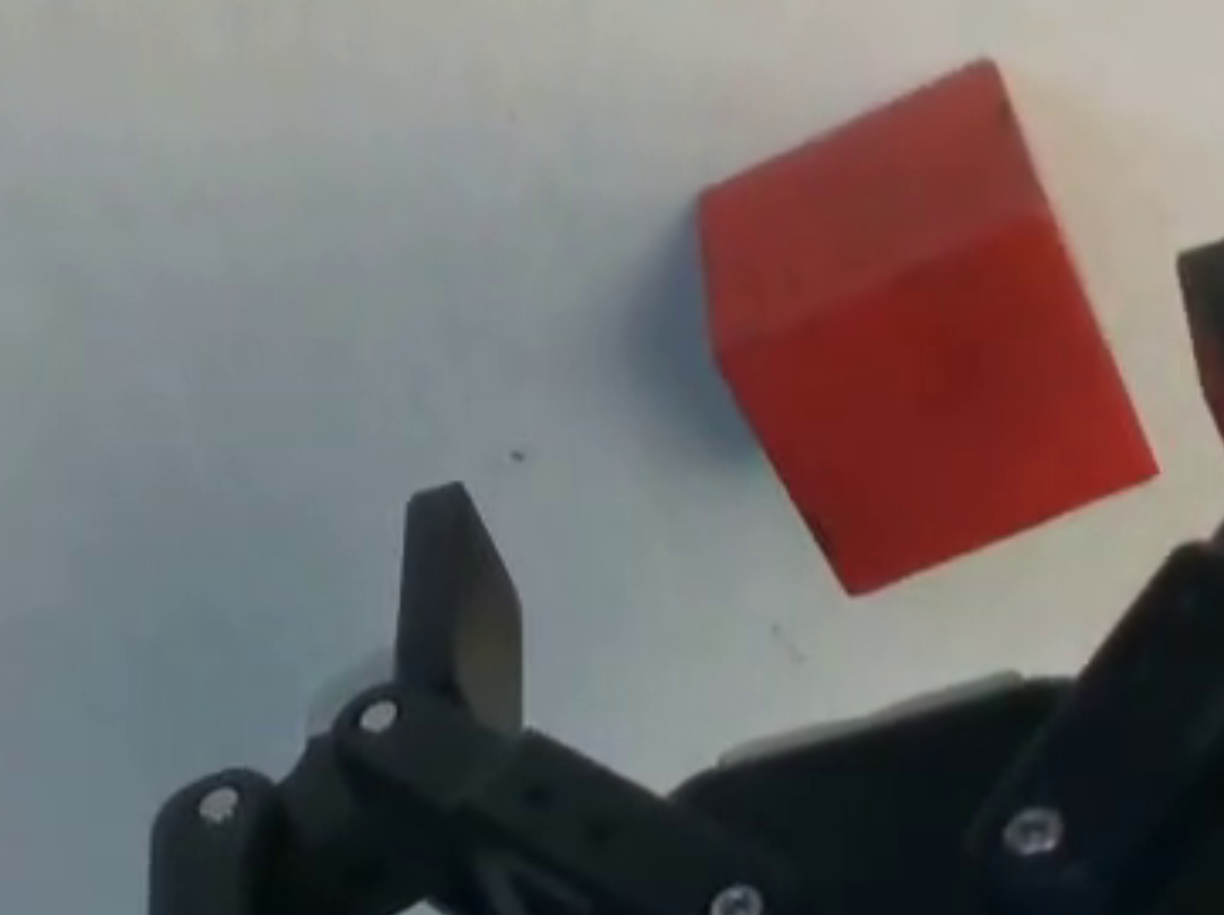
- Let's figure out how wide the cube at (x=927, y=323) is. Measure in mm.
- Probably around 49mm.
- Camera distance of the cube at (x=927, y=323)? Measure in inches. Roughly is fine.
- Depth: 11in.
